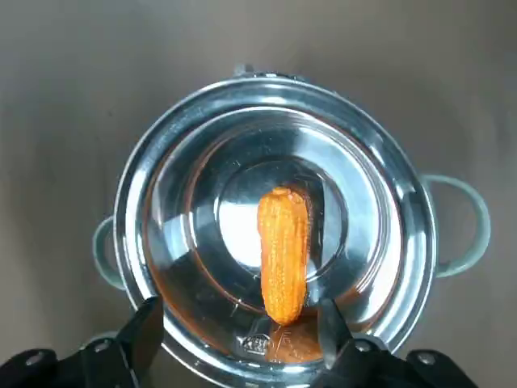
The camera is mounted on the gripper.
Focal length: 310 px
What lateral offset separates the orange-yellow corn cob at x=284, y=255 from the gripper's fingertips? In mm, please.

30 mm to the right

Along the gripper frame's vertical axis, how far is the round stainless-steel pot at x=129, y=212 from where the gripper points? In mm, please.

29 mm up

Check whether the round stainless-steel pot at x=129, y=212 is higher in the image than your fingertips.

yes

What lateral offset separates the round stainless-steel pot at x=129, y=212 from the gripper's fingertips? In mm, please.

98 mm to the left

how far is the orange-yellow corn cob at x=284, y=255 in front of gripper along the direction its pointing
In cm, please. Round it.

12 cm

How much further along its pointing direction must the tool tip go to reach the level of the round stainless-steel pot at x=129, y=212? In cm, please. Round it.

10 cm

